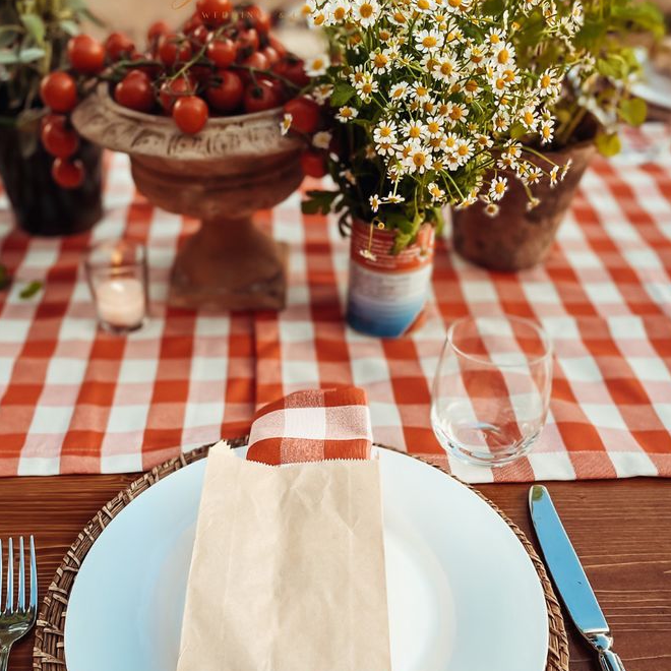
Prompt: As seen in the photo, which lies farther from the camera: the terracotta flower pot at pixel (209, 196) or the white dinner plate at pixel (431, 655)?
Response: the terracotta flower pot

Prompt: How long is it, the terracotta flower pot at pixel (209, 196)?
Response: around 24.0cm

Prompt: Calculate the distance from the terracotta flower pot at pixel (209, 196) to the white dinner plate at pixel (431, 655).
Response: around 46.4cm

